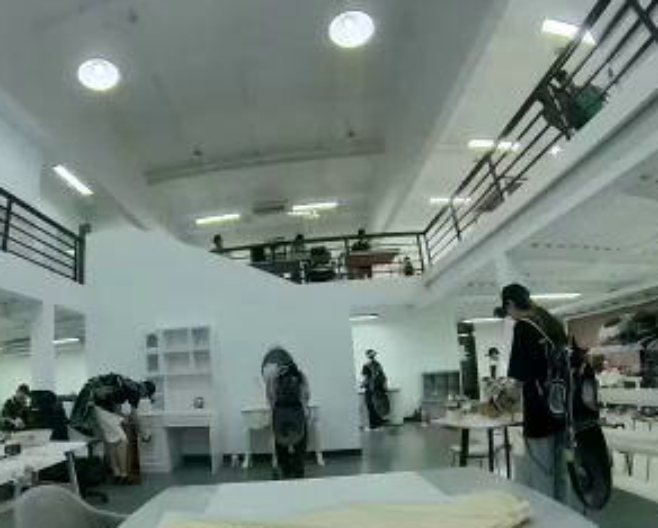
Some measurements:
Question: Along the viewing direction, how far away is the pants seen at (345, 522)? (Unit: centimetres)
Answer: ~69.3 cm

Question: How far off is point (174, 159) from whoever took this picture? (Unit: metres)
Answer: ~7.059 m

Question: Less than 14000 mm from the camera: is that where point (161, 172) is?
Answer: yes

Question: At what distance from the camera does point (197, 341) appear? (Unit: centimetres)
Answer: ~423.1 cm

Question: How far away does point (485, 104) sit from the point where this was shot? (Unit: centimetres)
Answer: ~592.8 cm

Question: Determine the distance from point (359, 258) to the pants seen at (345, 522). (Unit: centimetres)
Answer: ~585.0 cm

